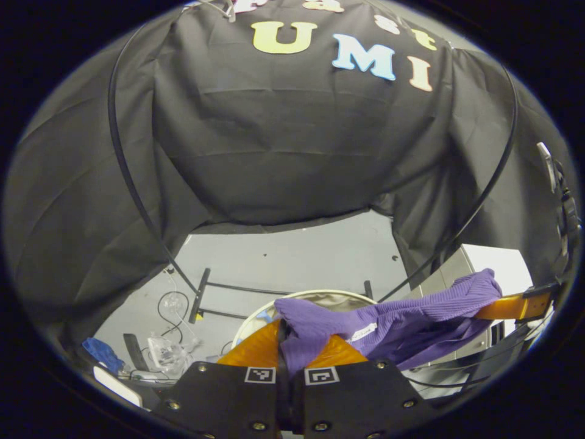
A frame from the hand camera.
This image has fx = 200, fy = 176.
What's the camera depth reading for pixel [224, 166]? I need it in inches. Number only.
36.4
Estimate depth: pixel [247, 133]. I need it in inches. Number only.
32.4
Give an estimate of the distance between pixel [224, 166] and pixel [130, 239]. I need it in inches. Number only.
26.0
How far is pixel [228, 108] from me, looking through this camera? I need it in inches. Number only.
28.6
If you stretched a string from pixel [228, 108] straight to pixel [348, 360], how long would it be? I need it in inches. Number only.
38.9
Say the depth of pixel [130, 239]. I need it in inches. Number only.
28.3
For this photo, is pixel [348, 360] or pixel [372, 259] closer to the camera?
pixel [348, 360]
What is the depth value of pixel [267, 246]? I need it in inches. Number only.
44.1
